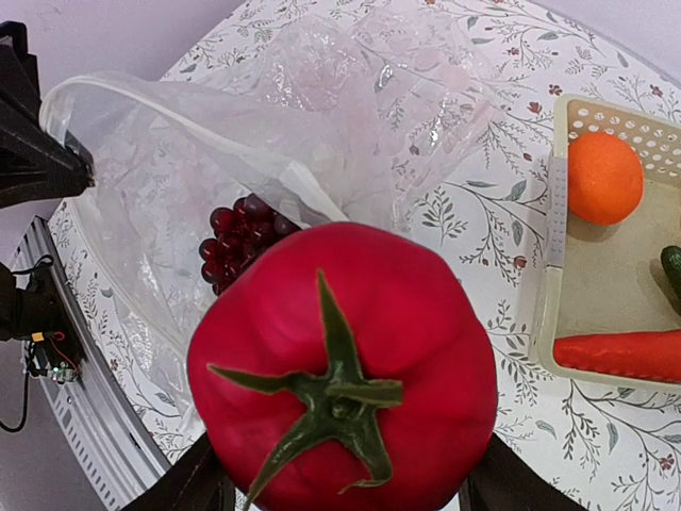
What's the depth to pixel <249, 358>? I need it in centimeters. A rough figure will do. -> 7
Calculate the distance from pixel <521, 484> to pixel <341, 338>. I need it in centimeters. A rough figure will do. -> 5
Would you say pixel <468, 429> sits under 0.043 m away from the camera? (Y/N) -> N
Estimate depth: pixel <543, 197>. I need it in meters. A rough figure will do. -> 0.29
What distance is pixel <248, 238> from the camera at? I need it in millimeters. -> 261
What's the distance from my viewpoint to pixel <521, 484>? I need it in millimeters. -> 56
